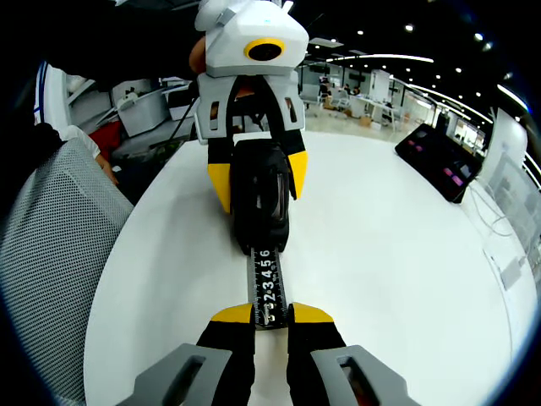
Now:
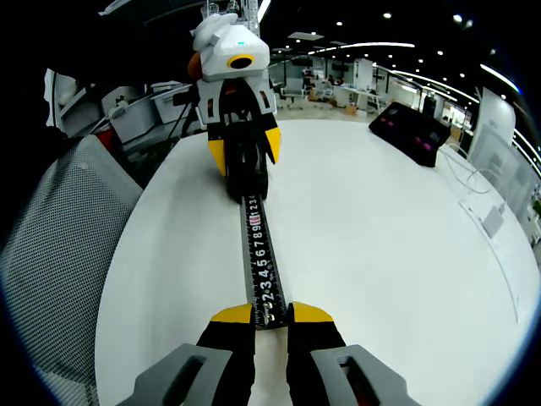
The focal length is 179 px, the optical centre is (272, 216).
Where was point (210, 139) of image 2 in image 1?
[210, 162]
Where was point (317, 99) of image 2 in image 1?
[332, 107]
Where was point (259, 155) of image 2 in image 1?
[277, 192]
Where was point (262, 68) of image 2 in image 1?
[292, 65]
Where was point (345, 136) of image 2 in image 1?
[371, 159]
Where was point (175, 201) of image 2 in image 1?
[166, 234]
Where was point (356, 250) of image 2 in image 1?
[383, 329]
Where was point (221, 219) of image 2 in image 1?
[222, 274]
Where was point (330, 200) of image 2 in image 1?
[360, 256]
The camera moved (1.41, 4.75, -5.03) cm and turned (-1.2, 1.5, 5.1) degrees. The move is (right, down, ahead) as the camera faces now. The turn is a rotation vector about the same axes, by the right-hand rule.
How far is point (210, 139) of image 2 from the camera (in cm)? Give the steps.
Same point in image 1: (210, 162)
Lens distortion: too large to triangulate
Depth ≈ 19.5 cm
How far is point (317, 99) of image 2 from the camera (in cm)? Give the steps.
Same point in image 1: (332, 107)
Lens distortion: too large to triangulate
Depth ≈ 372.6 cm
